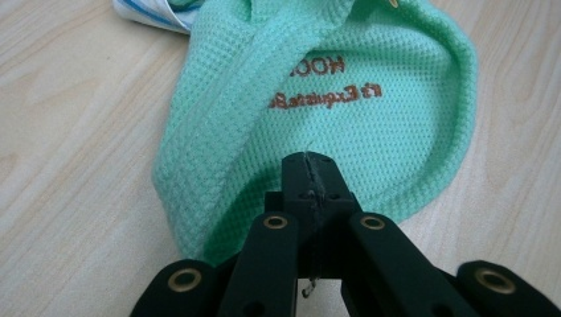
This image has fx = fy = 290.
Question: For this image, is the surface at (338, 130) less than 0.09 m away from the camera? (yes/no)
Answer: No

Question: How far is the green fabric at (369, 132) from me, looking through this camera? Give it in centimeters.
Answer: 12.3 cm

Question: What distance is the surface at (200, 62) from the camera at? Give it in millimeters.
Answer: 100 mm

